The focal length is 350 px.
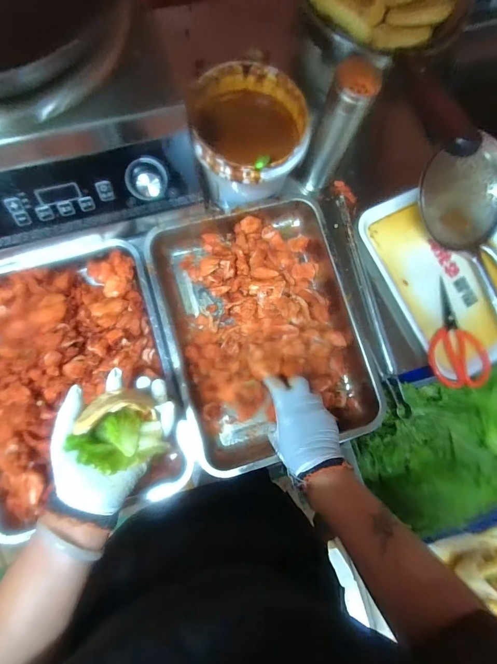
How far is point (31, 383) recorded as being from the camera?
1.706ft

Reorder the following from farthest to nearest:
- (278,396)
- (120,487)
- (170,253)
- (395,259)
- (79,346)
(395,259) → (170,253) → (79,346) → (278,396) → (120,487)

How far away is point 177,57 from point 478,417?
0.948 m

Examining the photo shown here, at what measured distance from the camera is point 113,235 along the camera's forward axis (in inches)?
21.98

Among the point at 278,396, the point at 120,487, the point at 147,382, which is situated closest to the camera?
the point at 120,487

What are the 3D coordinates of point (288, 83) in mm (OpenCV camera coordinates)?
(63, -386, 544)

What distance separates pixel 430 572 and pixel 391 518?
5.6cm

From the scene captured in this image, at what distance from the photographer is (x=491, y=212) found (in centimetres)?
66.4

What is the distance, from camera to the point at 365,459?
65.4 cm

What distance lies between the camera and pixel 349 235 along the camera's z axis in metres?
0.653

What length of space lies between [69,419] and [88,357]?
179 mm

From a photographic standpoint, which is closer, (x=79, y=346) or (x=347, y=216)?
(x=79, y=346)

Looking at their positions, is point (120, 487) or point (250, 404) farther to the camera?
point (250, 404)

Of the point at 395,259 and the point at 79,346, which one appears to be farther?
the point at 395,259

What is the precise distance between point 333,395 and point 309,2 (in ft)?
2.086

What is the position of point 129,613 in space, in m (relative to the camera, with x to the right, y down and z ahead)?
(-0.098, 0.233, 0.289)

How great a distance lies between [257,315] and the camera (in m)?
0.584

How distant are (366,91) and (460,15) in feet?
1.028

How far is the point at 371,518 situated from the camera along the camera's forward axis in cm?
38.9

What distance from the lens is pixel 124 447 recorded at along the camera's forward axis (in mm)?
371

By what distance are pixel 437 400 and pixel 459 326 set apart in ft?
0.471

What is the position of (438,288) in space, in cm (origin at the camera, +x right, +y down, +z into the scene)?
(35.3, -8.1, 65.0)

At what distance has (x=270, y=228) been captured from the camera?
24.47 inches
